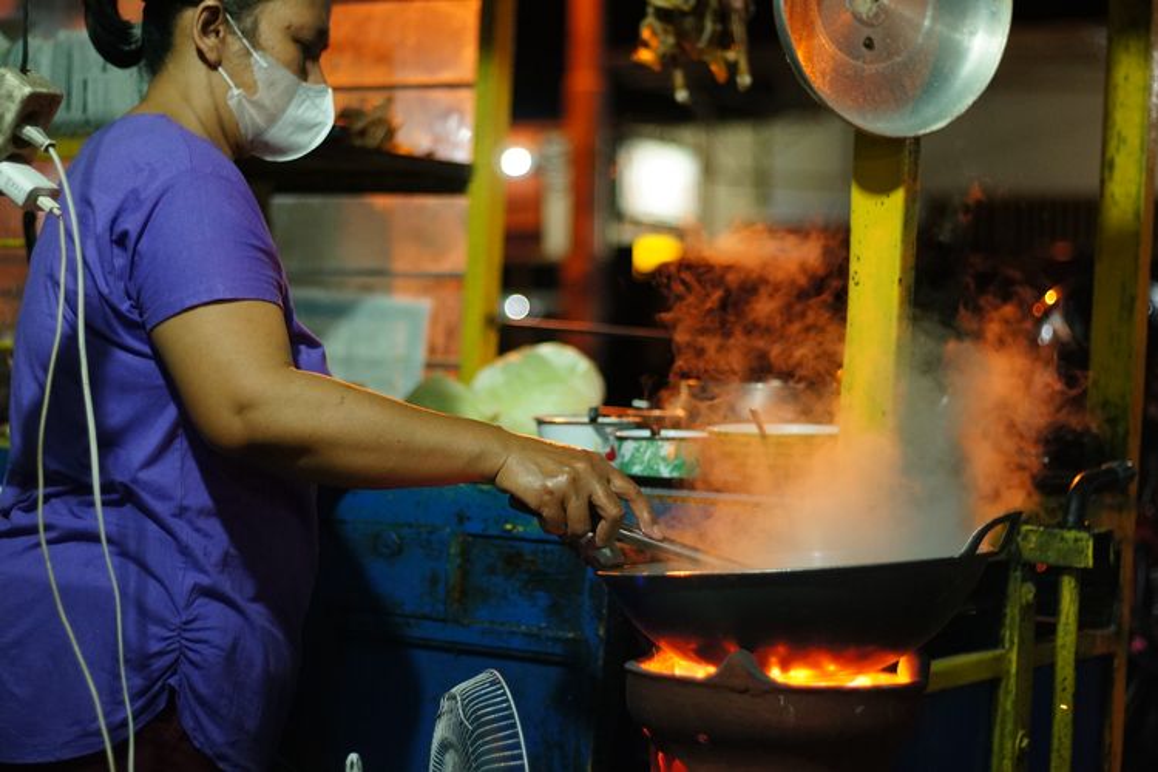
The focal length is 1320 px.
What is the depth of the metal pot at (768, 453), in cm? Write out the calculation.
Endpoints: (706, 433), (837, 435)
Real size: about 29.7 cm
Apparent size = sqrt((837 - 706)^2 + (435 - 433)^2) = 131 px
Depth = focal length * real size / apparent size = 1320 * 29.7 / 131 = 299.3 cm
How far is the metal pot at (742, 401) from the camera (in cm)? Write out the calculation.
Endpoints: (676, 403), (795, 401)
Real size: about 31.3 cm
Apparent size = sqrt((795 - 676)^2 + (403 - 401)^2) = 119 px
Depth = focal length * real size / apparent size = 1320 * 31.3 / 119 = 347.2 cm
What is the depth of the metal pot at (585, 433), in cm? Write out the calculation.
Endpoints: (535, 420), (635, 426)
Real size: about 25.6 cm
Apparent size = sqrt((635 - 535)^2 + (426 - 420)^2) = 100 px
Depth = focal length * real size / apparent size = 1320 * 25.6 / 100 = 337.9 cm
